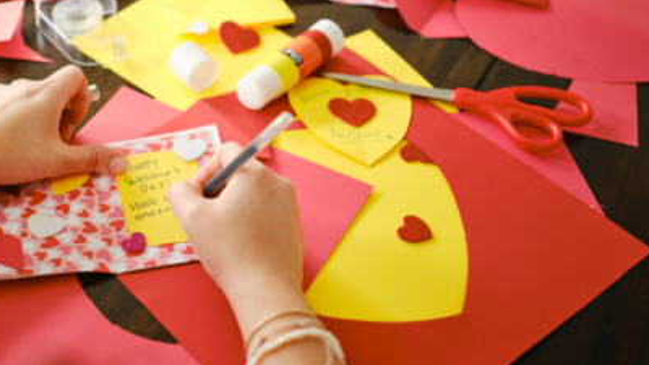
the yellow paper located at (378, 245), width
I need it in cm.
13 cm
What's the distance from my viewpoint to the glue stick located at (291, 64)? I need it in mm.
381 mm
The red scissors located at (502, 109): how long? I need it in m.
0.19 m
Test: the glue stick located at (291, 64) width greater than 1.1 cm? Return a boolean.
true
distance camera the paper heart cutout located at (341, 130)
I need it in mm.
379 mm
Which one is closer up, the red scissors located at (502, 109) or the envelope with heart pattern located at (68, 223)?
the envelope with heart pattern
